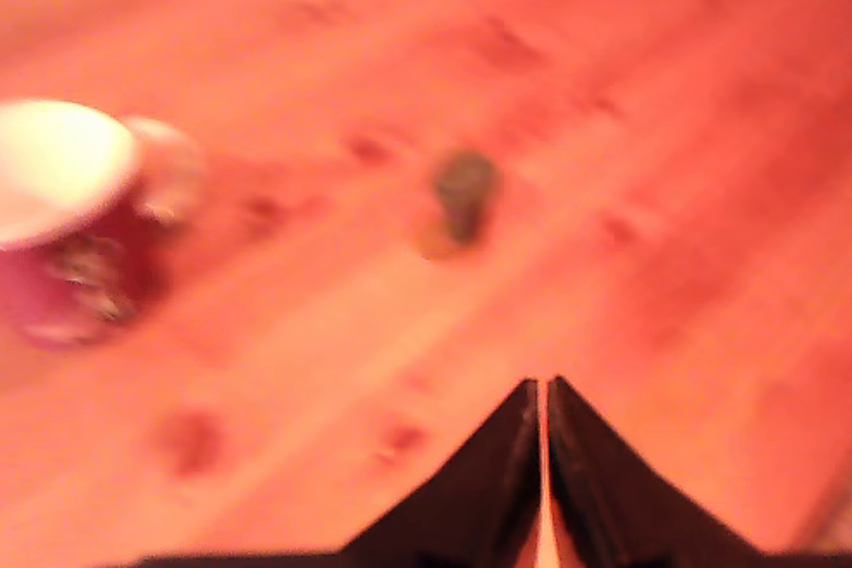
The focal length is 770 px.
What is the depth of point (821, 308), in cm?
37.8
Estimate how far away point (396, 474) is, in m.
0.31
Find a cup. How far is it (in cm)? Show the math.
Location: (59, 259)
Edge pixels: (76, 343), (79, 106)
Size in pixels = √((79 − 76)² + (343 − 106)²) = 237 px
True size ≈ 10.1 cm
Depth = focal length × true size / size in pixels = 770 × 10.1 / 237 = 32.8 cm
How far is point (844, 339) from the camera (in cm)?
36.6
